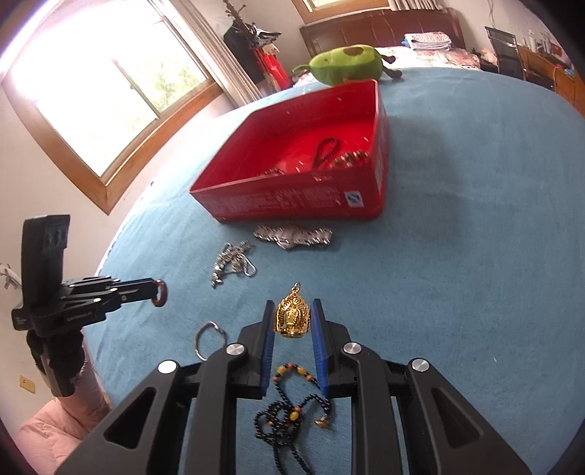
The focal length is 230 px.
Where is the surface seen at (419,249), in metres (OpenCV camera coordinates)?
(0.112, 0.000, 0.176)

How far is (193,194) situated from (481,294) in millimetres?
344

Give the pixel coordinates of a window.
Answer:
(109, 91)

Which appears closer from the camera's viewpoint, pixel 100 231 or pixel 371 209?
pixel 371 209

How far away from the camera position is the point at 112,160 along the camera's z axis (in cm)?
109.5

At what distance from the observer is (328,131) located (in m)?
0.341

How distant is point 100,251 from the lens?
1044mm

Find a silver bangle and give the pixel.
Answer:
(208, 337)

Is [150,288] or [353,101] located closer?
[150,288]

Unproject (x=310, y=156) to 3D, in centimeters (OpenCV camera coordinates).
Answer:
(2.7, -14.1, 32.1)

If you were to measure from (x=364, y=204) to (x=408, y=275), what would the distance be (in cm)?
7.7

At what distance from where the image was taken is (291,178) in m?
0.203

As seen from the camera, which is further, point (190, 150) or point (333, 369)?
point (190, 150)

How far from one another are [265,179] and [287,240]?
6.8 cm

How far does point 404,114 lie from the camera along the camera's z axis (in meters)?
0.285

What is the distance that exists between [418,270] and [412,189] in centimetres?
9.6

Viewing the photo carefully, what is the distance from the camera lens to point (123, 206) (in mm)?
1149

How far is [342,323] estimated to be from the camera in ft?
0.571

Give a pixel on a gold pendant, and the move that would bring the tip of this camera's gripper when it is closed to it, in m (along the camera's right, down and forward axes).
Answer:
[292, 315], offset (-0.001, -0.002, -0.014)

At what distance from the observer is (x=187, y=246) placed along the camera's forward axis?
1.105 ft
